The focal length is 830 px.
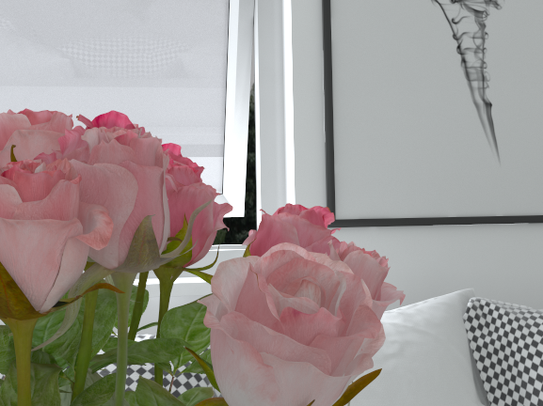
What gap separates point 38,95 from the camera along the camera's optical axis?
230 centimetres

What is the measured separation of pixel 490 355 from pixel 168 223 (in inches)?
55.8

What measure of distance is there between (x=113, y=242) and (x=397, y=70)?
1.79 m

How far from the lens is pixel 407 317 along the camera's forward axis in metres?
1.67

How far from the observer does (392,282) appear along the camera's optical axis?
2057 millimetres

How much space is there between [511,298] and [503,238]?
15 cm

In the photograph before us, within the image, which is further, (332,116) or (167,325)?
(332,116)

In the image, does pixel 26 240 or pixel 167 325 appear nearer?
pixel 26 240

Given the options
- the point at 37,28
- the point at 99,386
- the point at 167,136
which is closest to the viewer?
the point at 99,386

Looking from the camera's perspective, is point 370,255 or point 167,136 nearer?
point 370,255

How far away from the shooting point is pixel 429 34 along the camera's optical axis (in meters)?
2.08

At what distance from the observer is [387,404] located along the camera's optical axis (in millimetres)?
1512

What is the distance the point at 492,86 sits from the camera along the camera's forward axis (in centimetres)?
210

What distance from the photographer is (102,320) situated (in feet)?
1.38

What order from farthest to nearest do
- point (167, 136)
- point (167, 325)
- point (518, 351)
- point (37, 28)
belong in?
1. point (167, 136)
2. point (37, 28)
3. point (518, 351)
4. point (167, 325)

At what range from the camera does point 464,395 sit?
5.13 ft

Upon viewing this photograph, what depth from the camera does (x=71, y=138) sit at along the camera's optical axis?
15.3 inches

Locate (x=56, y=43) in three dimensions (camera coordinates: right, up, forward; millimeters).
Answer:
(-573, 427, 2243)

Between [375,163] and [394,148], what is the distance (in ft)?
0.21

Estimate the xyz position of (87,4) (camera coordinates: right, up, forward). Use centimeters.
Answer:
(-48, 52, 220)

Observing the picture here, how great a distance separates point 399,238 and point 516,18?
0.65m

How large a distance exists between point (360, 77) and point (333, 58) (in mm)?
82

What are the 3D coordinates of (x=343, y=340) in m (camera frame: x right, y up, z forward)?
(0.02, -0.04, 0.26)
